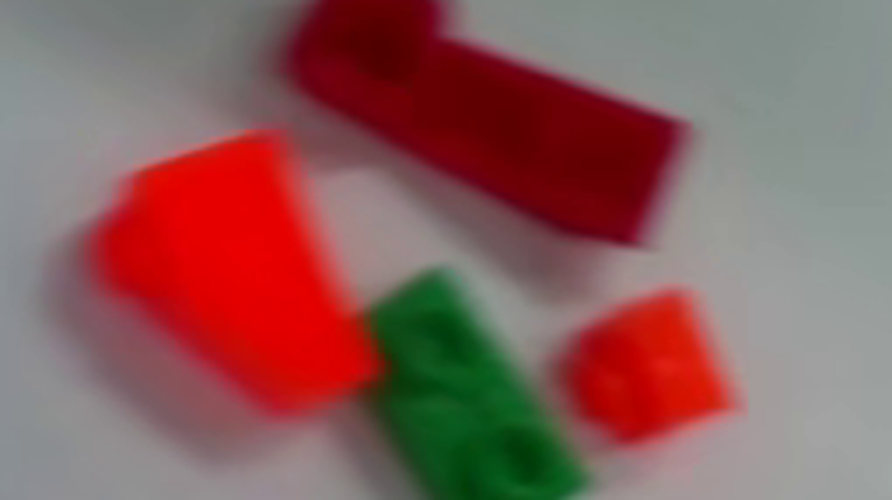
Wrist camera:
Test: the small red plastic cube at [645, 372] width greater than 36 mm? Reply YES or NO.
NO
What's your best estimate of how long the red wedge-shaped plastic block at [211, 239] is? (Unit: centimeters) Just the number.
3.1
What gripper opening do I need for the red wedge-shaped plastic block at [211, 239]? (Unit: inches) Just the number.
0.8
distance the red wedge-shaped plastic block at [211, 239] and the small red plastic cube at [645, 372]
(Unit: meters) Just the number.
0.054
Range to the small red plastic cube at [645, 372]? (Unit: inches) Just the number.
10.0
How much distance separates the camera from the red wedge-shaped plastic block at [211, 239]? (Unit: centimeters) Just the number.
24.6
